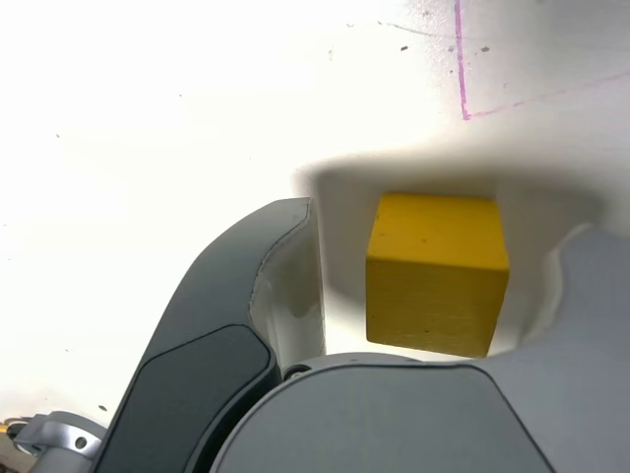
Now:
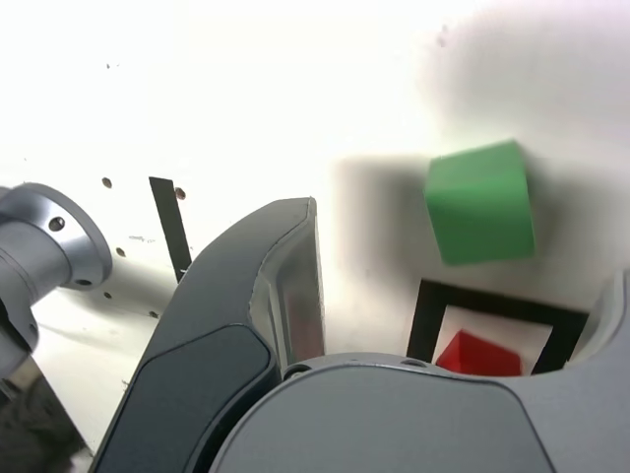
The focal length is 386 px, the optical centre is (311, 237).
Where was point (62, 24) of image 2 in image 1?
[30, 333]
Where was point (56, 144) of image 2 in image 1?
[61, 390]
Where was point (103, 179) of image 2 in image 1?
[100, 406]
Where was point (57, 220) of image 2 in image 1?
[80, 438]
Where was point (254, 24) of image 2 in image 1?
[137, 325]
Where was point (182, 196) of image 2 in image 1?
hidden
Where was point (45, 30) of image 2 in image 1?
[22, 336]
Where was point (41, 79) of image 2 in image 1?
[33, 359]
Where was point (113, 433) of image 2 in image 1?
on the gripper
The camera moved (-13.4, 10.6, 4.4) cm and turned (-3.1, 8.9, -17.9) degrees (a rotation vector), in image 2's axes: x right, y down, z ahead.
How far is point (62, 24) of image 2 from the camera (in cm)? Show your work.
Same point in image 1: (30, 333)
Lens distortion: small
Without the rotation = (30, 333) rotated by (3.1, -8.9, 17.9) degrees = (-87, 210)
Shift in y = 210 - 24 = 186 px
Pixels from centre = 210 - 237 = -27 px
Depth = (focal length * move down - pixels from centre * move ahead) / shift = (386 * 10.6 - (-27) * 4.4) / 186 = (4091.6 - (-118.8)) / 186 = 4210.4 / 186 = 22.6 cm
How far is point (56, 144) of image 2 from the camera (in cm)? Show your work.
Same point in image 1: (61, 390)
Lens distortion: small
Without the rotation = (61, 390) rotated by (3.1, -8.9, 17.9) degrees = (-67, 282)
Shift in y = 282 - 144 = 138 px
Pixels from centre = 282 - 237 = 45 px
Depth = (focal length * move down - pixels from centre * move ahead) / shift = (386 * 10.6 - 45 * 4.4) / 138 = (4091.6 - 198) / 138 = 3893.6 / 138 = 28.2 cm
